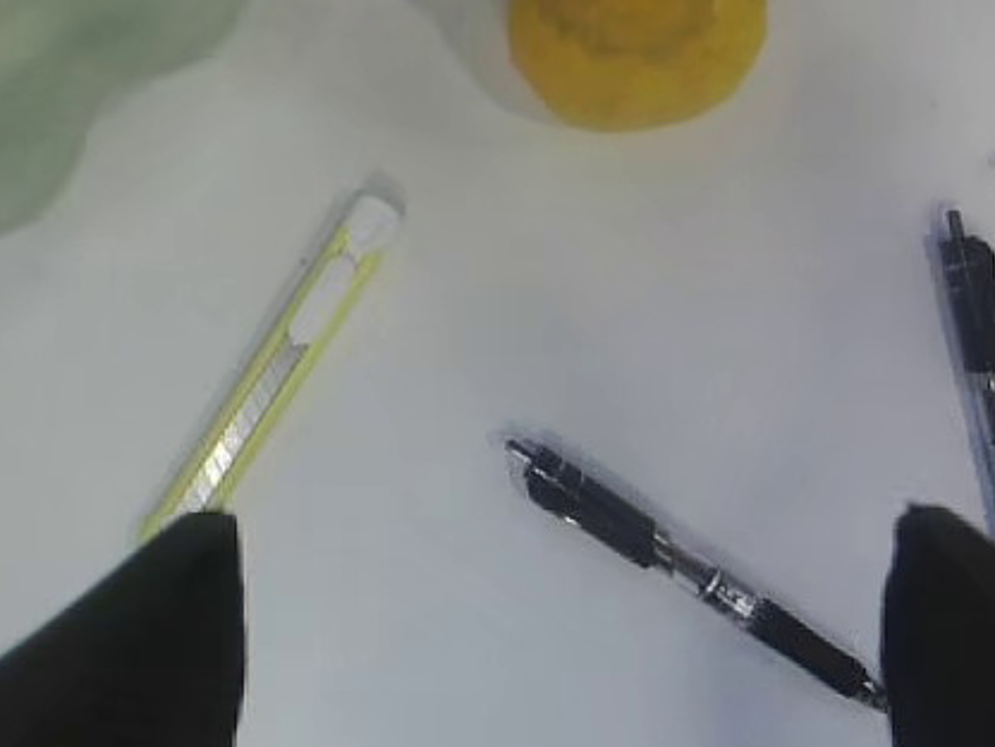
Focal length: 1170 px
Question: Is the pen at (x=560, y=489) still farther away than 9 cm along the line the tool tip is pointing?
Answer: yep

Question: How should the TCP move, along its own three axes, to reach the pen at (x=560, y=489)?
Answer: right by 0.1 cm; down by 11.1 cm; forward by 20.5 cm

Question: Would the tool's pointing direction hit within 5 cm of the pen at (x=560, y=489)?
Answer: nope

